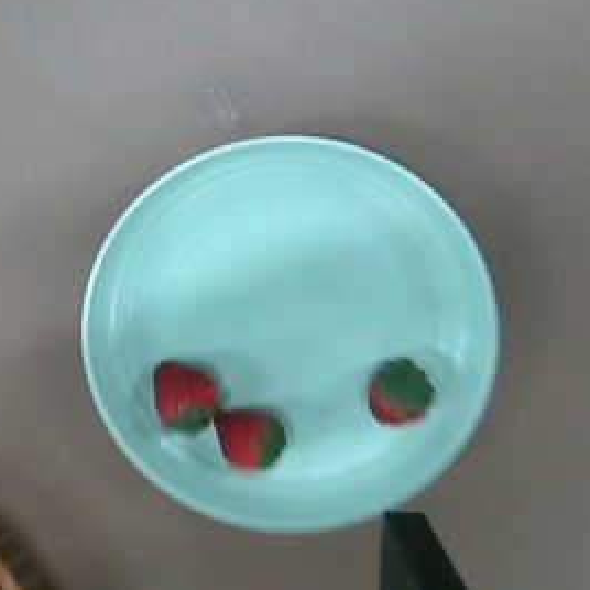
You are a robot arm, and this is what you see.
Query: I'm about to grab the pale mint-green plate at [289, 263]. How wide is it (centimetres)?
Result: 19.7
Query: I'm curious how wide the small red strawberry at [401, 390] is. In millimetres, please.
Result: 31
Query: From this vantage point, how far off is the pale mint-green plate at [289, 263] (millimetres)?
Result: 421
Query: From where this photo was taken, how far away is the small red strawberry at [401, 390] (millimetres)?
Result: 405
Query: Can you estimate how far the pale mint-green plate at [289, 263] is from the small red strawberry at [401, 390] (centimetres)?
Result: 8.1
